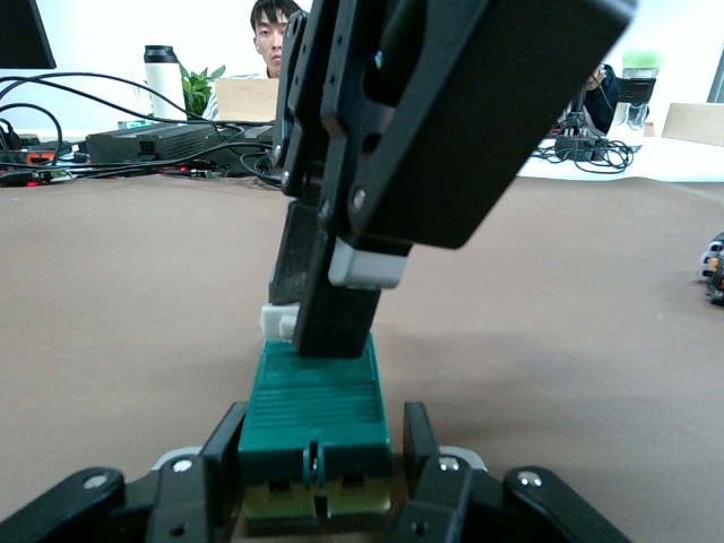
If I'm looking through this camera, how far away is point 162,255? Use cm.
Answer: I'd estimate 34.2 cm.
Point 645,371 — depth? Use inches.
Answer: The camera is 8.0 in from point 645,371.
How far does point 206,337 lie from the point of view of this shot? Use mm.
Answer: Looks like 230 mm.
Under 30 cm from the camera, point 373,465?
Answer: yes
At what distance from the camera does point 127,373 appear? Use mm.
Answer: Depth: 200 mm.
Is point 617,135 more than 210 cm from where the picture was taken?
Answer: no
